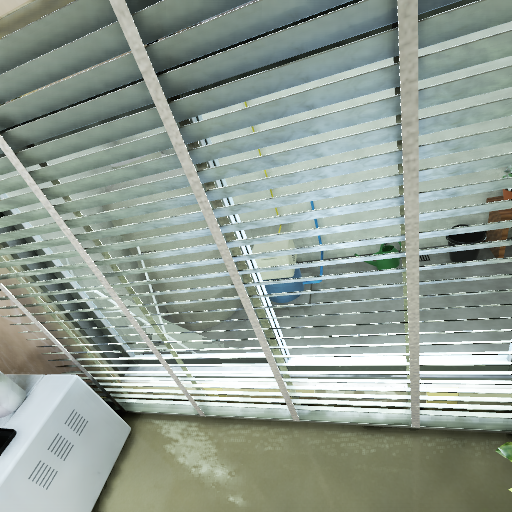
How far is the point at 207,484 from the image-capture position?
1.09 meters

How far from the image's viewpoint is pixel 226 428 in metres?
1.23

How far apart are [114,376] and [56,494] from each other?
46.8cm

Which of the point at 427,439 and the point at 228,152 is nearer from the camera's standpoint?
the point at 228,152

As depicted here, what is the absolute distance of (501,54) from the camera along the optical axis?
44.6cm

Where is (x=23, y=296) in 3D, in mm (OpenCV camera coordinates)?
(-772, 134, 1034)

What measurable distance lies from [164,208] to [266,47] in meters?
0.39

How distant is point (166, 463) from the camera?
3.893ft

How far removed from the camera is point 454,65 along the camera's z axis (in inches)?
18.17

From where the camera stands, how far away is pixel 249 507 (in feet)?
3.27

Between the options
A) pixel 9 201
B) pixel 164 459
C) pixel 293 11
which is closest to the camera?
pixel 293 11

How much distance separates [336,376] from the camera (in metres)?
1.12

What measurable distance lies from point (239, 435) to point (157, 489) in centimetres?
33.7

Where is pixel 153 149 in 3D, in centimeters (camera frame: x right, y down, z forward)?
(-21.0, -21.8, 63.7)

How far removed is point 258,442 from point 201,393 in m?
0.28

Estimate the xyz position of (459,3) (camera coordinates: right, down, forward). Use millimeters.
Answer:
(320, -397, 490)

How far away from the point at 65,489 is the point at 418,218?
1324 millimetres

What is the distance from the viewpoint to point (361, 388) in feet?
3.24

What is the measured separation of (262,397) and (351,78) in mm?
1158

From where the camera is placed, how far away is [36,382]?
1138mm

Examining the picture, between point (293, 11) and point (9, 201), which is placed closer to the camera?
point (293, 11)

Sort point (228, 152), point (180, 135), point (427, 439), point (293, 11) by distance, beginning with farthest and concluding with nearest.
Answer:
point (427, 439)
point (228, 152)
point (180, 135)
point (293, 11)
